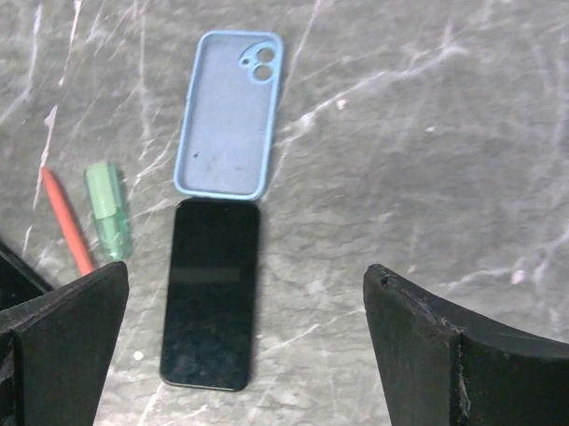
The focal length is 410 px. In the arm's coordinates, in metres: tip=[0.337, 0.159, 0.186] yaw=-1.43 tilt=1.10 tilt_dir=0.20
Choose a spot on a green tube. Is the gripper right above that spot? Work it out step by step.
Green tube: pixel (109, 216)
Spot straight below the gripper: (282, 294)
Gap right in the image ≈ -0.141 m
Gap up in the image ≈ 0.063 m
Image right, in the arm's axes = (cos(yaw), sin(yaw)) = (cos(-1.43), sin(-1.43)) = (0.140, -0.990)
Image up, in the arm's axes = (-sin(yaw), cos(yaw)) = (0.990, 0.140)
Move = gap right × image right + gap up × image up = -0.141 × (0.140, -0.990) + 0.063 × (0.990, 0.140) = (0.043, 0.148) m
Target = tip + move = (0.337, 0.159) + (0.043, 0.148) = (0.380, 0.307) m
Length of the move = √(0.043² + 0.148²) = 0.154 m
Lined up (within 0.02 m)? 0.154 ≥ 0.02, so no
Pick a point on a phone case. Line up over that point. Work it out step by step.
Phone case: pixel (232, 90)
Spot straight below the gripper: (282, 294)
Gap right in the image ≈ -0.041 m
Gap up in the image ≈ 0.176 m
Image right, in the arm's axes = (cos(yaw), sin(yaw)) = (cos(-1.43), sin(-1.43)) = (0.140, -0.990)
Image up, in the arm's axes = (-sin(yaw), cos(yaw)) = (0.990, 0.140)
Move = gap right × image right + gap up × image up = -0.041 × (0.140, -0.990) + 0.176 × (0.990, 0.140) = (0.168, 0.065) m
Target = tip + move = (0.337, 0.159) + (0.168, 0.065) = (0.505, 0.224) m
Length of the move = √(0.168² + 0.065²) = 0.180 m
Already lined up (within 0.02 m)? 0.180 ≥ 0.02, so no
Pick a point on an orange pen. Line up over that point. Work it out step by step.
Orange pen: pixel (71, 232)
Spot straight below the gripper: (282, 294)
Gap right in the image ≈ -0.175 m
Gap up in the image ≈ 0.051 m
Image right, in the arm's axes = (cos(yaw), sin(yaw)) = (cos(-1.43), sin(-1.43)) = (0.140, -0.990)
Image up, in the arm's axes = (-sin(yaw), cos(yaw)) = (0.990, 0.140)
Move = gap right × image right + gap up × image up = -0.175 × (0.140, -0.990) + 0.051 × (0.990, 0.140) = (0.026, 0.180) m
Target = tip + move = (0.337, 0.159) + (0.026, 0.180) = (0.363, 0.339) m
Length of the move = √(0.026² + 0.180²) = 0.182 m
Already lined up (within 0.02 m)? 0.182 ≥ 0.02, so no
